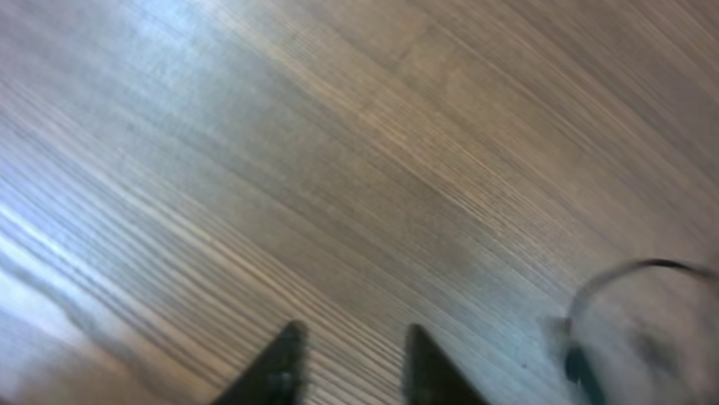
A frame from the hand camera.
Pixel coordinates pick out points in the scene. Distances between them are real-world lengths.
- the spot at pixel x=654, y=112 ↔ the spot at pixel x=449, y=352 distance: 27.2 centimetres
- the spot at pixel x=518, y=163 observed depth: 33.4 centimetres
- the spot at pixel x=632, y=347 z-depth: 36.4 centimetres
- the spot at pixel x=67, y=256 distance from the spot at pixel x=618, y=247: 45.6 centimetres
- closer to camera (the spot at pixel x=618, y=247 vs the spot at pixel x=67, y=256): The spot at pixel x=67, y=256
- the spot at pixel x=654, y=112 observed depth: 34.2 centimetres
- distance from camera to the spot at pixel x=449, y=352: 34.5 centimetres
- the spot at pixel x=675, y=378 camera range: 37.3 centimetres
